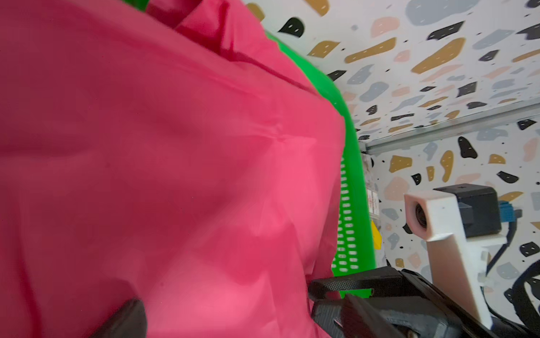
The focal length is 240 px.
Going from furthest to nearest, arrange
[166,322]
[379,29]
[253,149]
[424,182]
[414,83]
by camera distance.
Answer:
[424,182]
[414,83]
[379,29]
[253,149]
[166,322]

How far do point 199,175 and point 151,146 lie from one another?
26 mm

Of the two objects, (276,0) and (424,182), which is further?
(424,182)

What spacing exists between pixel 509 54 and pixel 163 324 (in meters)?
0.454

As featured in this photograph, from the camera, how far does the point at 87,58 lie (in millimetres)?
83

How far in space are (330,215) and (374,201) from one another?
1.175 feet

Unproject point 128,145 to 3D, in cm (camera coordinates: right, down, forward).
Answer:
(-5.8, -0.9, 9.3)

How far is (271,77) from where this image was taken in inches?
6.12

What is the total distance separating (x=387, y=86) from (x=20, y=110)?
39.1 centimetres

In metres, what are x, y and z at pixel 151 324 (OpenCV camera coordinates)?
(-0.048, 0.058, 0.092)

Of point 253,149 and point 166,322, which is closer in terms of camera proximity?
point 166,322

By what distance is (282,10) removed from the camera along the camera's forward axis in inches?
7.69

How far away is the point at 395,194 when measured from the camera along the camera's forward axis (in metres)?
0.647

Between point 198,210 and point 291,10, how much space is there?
0.169 m

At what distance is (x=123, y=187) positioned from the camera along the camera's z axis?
9.2cm

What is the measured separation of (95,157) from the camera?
0.278 ft

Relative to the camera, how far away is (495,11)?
0.248 metres

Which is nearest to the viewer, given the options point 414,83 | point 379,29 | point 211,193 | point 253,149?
point 211,193

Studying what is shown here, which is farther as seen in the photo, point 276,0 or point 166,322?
point 276,0

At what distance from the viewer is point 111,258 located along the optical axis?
86 millimetres

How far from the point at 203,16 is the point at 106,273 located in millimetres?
123

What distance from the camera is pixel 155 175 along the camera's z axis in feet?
0.330

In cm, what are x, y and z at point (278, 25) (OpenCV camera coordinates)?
(0.6, -11.5, 21.0)
